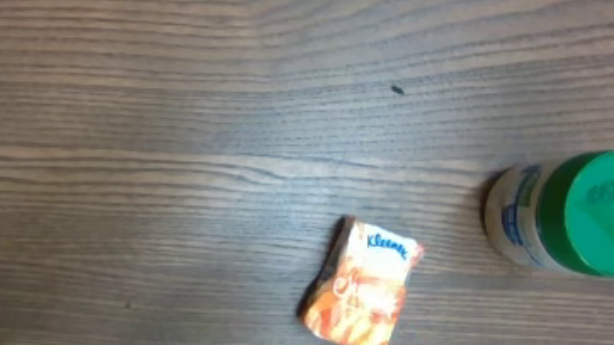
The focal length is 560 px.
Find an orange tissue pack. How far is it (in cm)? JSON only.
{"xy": [359, 289], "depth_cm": 32.5}
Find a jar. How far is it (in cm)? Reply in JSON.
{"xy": [585, 211], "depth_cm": 27.6}
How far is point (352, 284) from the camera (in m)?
0.325
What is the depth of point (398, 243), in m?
0.326
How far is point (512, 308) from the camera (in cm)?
36.1
